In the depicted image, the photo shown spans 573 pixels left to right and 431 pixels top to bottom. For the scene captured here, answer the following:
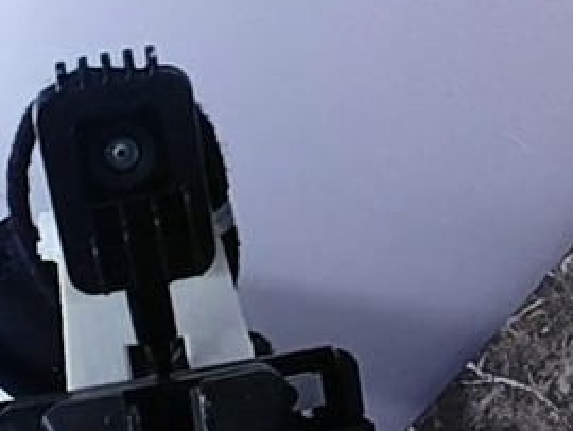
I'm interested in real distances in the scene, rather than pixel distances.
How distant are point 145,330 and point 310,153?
1.736 feet

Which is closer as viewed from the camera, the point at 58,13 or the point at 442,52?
the point at 58,13

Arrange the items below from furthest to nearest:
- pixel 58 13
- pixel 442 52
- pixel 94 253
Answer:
pixel 442 52
pixel 58 13
pixel 94 253

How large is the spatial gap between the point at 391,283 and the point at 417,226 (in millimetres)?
62

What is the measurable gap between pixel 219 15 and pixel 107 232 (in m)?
0.54

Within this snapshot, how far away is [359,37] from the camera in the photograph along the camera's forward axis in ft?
2.27

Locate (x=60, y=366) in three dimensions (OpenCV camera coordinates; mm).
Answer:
(-77, 51, 238)

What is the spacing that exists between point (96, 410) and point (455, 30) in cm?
63.5

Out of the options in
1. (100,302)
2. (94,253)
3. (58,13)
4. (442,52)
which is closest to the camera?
(94,253)

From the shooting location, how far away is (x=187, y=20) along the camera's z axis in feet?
2.17

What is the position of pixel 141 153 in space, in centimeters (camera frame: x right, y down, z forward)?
(-3.2, -1.4, 15.9)

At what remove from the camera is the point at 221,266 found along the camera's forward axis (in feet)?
0.58

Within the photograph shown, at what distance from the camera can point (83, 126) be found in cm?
15.4

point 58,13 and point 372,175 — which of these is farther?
point 372,175

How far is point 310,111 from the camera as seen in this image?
691mm

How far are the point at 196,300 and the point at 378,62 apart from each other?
55.6 cm

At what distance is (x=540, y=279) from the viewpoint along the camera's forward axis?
0.75m

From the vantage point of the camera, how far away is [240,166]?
2.254 feet

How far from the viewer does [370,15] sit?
689mm

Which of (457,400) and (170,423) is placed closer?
(170,423)

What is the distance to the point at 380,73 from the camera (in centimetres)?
69.7

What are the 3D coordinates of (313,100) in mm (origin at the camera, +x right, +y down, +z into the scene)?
(26, -109, 690)

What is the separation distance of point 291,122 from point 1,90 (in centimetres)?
27.6
